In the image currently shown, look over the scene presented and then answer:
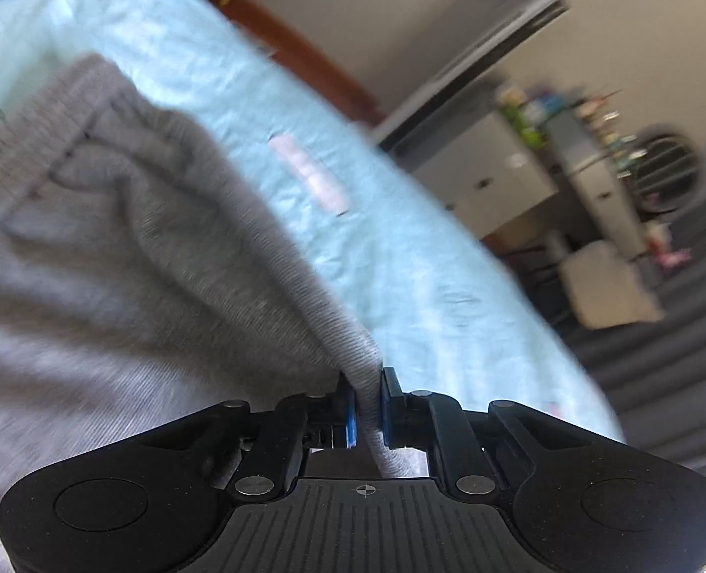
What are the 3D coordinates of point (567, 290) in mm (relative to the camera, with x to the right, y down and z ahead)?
(829, 13, 1296)

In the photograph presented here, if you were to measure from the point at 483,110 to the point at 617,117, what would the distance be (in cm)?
70.7

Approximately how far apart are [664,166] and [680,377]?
95.9cm

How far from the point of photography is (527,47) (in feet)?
3.707

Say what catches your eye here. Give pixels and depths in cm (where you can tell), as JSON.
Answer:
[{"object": "dark ribbed floor covering", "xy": [704, 305]}, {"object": "light blue bed sheet", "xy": [373, 235], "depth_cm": 30.5}]

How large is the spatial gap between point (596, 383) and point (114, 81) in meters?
1.754

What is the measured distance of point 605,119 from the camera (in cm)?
118.1

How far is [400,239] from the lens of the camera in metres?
0.327

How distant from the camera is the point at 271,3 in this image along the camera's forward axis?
1230 millimetres

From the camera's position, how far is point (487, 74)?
1.216 m

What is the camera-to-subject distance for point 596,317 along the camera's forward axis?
1226 mm

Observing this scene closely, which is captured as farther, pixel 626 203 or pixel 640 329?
pixel 640 329

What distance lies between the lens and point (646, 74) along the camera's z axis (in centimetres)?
100.8

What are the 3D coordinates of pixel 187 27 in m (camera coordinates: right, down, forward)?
(-0.157, -0.242, 0.266)

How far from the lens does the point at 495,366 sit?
36.0 centimetres

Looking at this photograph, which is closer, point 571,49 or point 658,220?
point 571,49

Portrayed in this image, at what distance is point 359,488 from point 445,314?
287 mm

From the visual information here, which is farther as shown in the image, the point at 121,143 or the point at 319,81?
the point at 319,81
